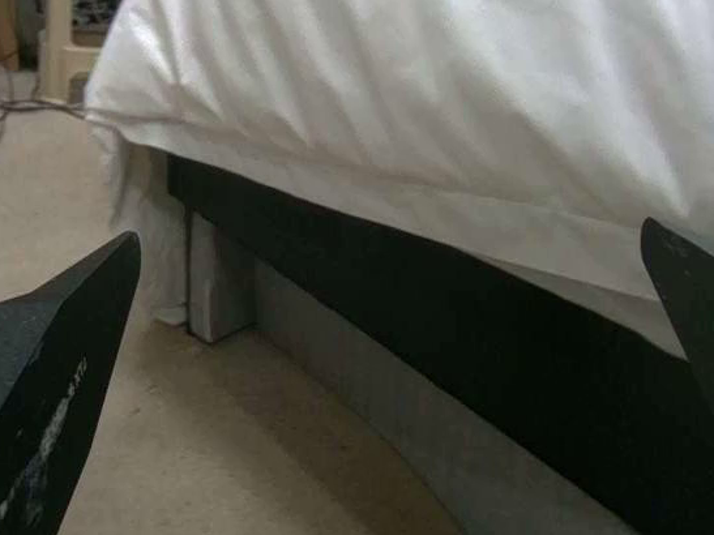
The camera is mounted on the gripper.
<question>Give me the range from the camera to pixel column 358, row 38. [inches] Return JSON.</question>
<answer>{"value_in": 21.4}</answer>
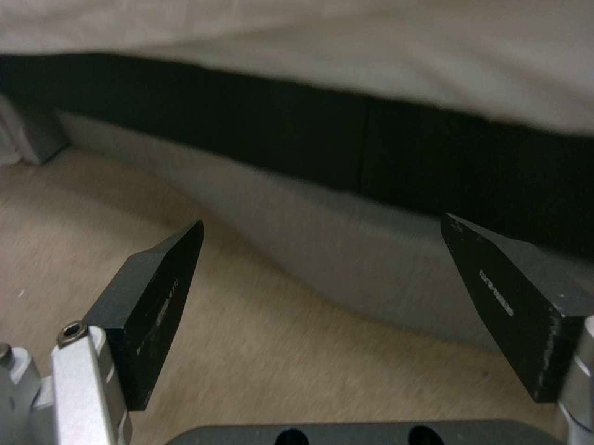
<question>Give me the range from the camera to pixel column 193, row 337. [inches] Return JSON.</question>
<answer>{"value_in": 12.4}</answer>
